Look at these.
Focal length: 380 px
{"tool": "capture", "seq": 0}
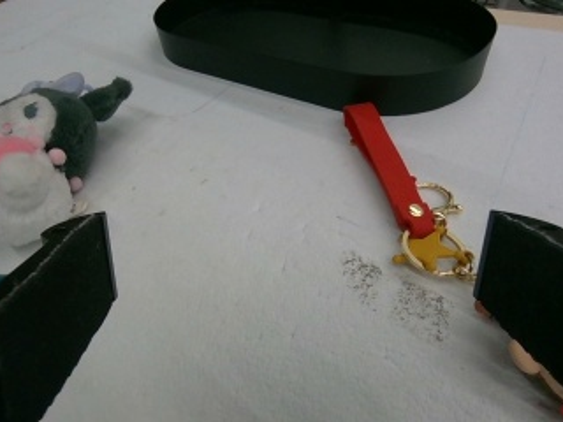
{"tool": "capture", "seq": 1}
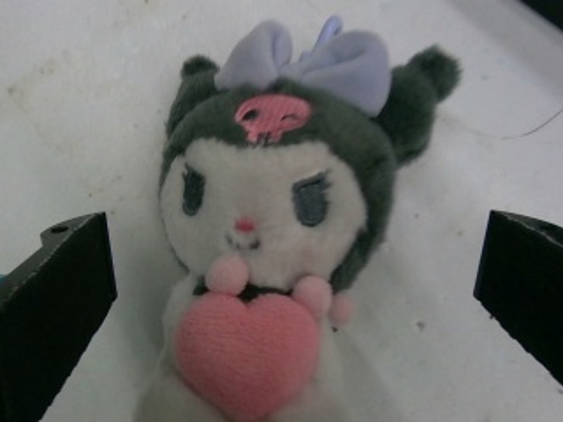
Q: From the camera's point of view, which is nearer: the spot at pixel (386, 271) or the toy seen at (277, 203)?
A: Looking at the spot at pixel (386, 271) and the toy seen at (277, 203), what sits nearer the lens is the toy seen at (277, 203).
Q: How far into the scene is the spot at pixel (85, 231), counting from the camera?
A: The camera sees the spot at pixel (85, 231) at a depth of 77 millimetres.
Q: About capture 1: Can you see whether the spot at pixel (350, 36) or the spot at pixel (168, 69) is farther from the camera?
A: For the spot at pixel (350, 36) versus the spot at pixel (168, 69), the deeper object is the spot at pixel (168, 69).
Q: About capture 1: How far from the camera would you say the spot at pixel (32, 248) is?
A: The depth of the spot at pixel (32, 248) is 129 millimetres.
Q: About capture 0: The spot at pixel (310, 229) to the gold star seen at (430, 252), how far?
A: Measured point to point, the spot at pixel (310, 229) and the gold star seen at (430, 252) are 57 millimetres apart.
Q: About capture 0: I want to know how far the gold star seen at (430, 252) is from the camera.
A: Judging by eye, the gold star seen at (430, 252) is 180 millimetres from the camera.
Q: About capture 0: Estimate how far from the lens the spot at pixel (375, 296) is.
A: The range from the camera to the spot at pixel (375, 296) is 172 millimetres.
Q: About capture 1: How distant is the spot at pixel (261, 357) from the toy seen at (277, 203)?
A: The real-world distance between the toy seen at (277, 203) and the spot at pixel (261, 357) is approximately 32 millimetres.
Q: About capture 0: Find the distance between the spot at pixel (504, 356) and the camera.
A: From where the picture was taken, the spot at pixel (504, 356) is about 151 millimetres away.
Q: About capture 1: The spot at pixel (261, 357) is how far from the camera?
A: The spot at pixel (261, 357) is at a depth of 74 millimetres.
